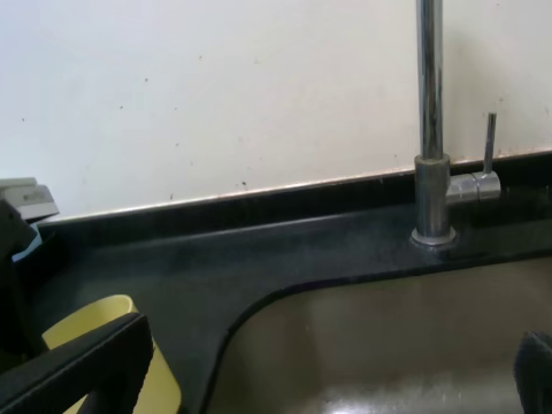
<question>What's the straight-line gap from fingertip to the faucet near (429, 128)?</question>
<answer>12.6 inches</answer>
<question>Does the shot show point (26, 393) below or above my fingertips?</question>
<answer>below</answer>
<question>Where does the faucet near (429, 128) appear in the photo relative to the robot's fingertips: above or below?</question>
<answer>above</answer>
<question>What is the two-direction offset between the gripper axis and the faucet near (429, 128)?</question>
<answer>3.6 inches to the right / 1.2 inches down</answer>
